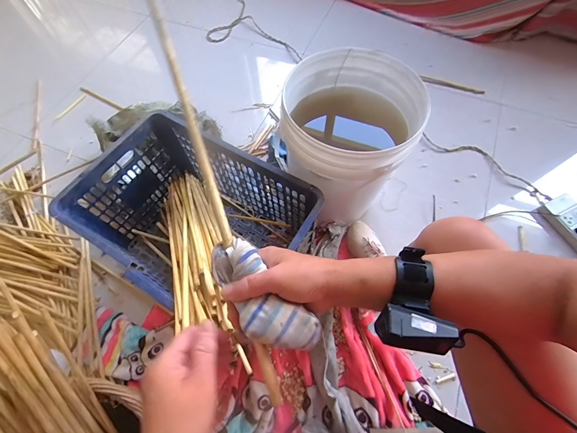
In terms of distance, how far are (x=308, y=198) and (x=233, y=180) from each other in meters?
0.255

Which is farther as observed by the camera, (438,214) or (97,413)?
(438,214)

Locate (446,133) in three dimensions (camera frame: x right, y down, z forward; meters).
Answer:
(0.696, -0.367, 1.238)

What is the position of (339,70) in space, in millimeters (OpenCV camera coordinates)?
(120, -347, 667)

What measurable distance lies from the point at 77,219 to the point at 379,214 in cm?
79.9

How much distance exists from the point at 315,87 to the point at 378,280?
539mm

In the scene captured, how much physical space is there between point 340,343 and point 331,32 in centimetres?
144.0

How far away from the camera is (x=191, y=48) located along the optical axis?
4.240 feet

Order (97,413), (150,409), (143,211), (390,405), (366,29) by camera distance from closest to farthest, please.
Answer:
1. (150,409)
2. (97,413)
3. (390,405)
4. (143,211)
5. (366,29)

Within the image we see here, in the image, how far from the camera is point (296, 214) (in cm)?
72.6

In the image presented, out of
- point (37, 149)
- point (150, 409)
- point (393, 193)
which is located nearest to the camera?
point (150, 409)

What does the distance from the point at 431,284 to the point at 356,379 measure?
0.505m

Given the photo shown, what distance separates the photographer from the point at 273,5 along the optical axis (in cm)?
137.0

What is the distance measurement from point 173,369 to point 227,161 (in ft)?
1.703

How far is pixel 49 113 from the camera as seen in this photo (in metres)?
1.078

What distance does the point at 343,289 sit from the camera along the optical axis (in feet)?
0.928

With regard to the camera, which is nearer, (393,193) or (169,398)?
(169,398)

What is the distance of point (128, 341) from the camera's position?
704 mm

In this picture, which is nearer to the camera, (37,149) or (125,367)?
(125,367)

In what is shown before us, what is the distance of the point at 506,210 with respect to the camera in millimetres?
891

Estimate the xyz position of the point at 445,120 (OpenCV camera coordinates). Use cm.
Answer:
(67.0, -40.9, 119.4)

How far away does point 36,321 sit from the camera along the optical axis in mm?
759

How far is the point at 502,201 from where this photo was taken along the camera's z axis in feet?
2.999
